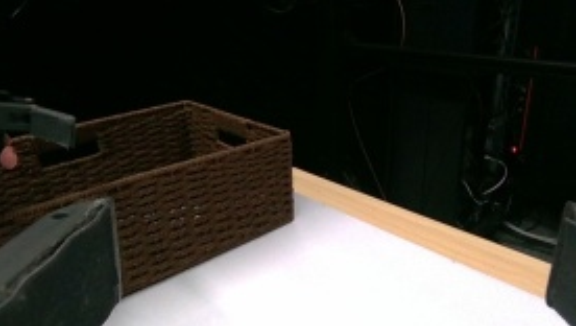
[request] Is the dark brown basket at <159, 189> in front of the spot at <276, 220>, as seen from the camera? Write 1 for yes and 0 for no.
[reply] 1
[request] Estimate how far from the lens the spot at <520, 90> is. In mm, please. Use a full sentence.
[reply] The camera sees the spot at <520, 90> at a depth of 1552mm.
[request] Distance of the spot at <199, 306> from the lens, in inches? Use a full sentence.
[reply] In camera coordinates, the spot at <199, 306> has a depth of 17.3in.
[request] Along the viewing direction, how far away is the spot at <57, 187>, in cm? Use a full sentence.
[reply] Looking through the camera, the spot at <57, 187> is about 63.0cm away.
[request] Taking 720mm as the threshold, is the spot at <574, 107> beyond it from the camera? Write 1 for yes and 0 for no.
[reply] 1
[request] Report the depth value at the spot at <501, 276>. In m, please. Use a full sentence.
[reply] Relative to the camera, the spot at <501, 276> sits at a depth of 0.478m.
